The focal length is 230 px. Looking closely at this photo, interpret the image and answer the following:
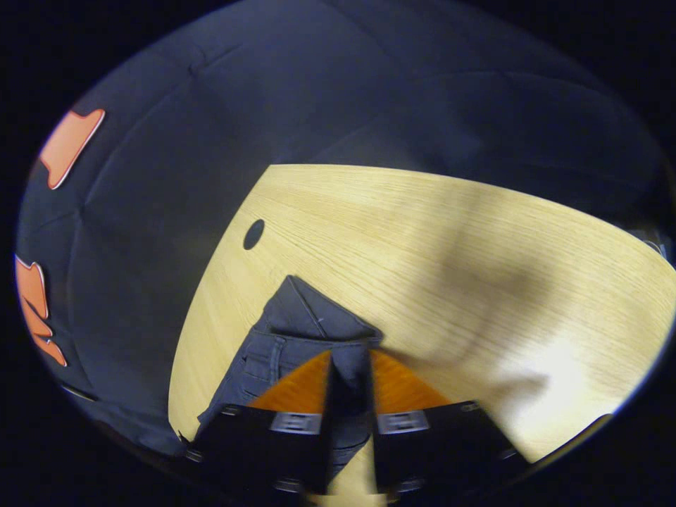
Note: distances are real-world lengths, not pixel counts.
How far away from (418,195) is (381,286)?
0.088 metres

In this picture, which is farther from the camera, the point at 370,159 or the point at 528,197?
the point at 370,159

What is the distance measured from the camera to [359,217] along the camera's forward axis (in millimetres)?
198

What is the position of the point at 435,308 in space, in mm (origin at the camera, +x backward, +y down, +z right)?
(-123, 38, 59)

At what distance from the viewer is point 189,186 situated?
12.54 inches

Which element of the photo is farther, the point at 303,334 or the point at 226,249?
the point at 226,249

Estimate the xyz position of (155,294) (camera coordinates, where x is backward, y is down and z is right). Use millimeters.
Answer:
(-335, 89, -369)

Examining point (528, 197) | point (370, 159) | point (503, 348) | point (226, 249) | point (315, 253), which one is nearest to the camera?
point (503, 348)

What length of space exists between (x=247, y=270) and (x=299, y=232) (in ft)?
0.339

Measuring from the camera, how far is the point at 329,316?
16.5 centimetres

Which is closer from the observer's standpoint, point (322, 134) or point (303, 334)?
point (303, 334)

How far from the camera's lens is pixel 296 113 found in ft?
1.174

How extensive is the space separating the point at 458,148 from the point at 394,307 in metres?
0.523

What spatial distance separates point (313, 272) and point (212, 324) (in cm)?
22.5

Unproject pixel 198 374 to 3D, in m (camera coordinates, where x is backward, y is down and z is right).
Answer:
(-0.278, 0.231, -0.241)

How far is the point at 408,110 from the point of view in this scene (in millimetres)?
369

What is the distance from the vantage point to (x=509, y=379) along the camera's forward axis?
7.5 centimetres

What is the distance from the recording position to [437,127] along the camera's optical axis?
1.313ft

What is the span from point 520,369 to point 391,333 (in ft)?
0.285

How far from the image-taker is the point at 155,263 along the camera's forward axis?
31.9 centimetres

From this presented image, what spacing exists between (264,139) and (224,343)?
16.24 inches

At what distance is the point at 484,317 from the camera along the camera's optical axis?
102 millimetres

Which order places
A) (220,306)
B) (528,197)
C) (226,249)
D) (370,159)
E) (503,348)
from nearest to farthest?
1. (503,348)
2. (528,197)
3. (220,306)
4. (226,249)
5. (370,159)
